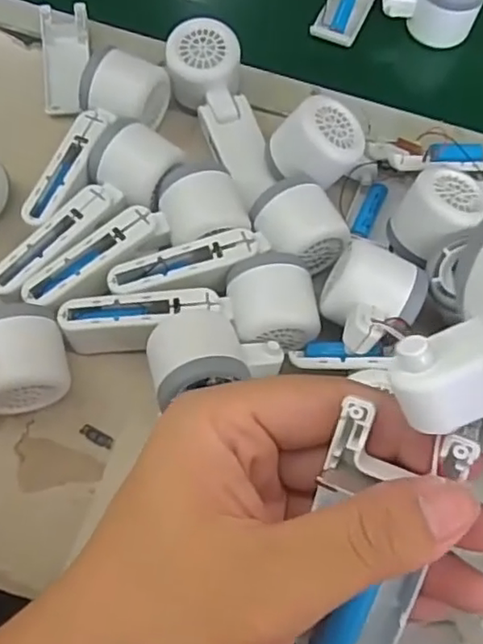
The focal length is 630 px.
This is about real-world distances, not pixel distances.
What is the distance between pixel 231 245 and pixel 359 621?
0.277m

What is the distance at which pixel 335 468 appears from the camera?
190 millimetres

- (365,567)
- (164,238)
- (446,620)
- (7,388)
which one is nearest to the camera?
(365,567)

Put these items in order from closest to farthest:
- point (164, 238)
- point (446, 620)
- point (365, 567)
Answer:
point (365, 567) → point (446, 620) → point (164, 238)

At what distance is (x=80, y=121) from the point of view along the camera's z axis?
46.6 cm

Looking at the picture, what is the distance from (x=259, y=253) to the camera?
0.430 metres

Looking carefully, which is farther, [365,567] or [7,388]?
[7,388]

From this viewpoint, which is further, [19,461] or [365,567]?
[19,461]

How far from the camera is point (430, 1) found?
545 mm

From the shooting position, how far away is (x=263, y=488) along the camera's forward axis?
0.658 ft

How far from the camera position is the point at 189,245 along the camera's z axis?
0.430 m

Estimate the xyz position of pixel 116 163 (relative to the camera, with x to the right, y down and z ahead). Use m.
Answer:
(-0.089, -0.114, 0.447)

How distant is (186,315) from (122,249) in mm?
70

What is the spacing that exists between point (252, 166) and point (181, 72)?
96mm

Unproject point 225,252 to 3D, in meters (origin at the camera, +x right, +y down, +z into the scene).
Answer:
(-0.011, -0.047, 0.426)

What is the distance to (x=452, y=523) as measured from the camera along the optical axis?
16.7cm

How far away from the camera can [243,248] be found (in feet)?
1.402

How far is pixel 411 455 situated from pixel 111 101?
380mm

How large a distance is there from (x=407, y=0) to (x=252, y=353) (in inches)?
14.50

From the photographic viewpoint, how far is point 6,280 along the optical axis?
416 mm

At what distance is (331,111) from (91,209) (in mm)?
185

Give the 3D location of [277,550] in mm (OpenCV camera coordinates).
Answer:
(9, 60, 164)

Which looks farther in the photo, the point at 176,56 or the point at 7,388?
the point at 176,56
